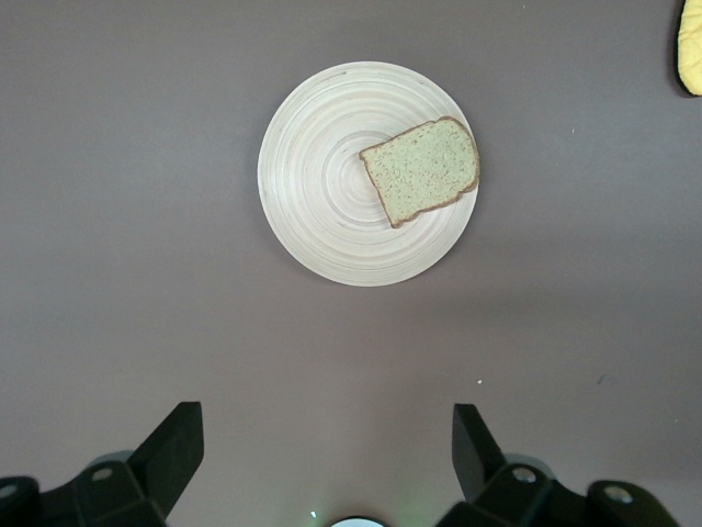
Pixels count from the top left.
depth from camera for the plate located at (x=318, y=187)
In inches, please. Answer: 24.2
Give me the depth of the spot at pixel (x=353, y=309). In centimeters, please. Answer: 65.5
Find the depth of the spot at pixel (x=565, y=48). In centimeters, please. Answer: 57.7
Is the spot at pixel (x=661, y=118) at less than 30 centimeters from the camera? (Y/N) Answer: N
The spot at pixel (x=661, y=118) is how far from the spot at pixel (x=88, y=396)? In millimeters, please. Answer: 971
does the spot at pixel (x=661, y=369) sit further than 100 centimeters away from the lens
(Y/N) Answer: N
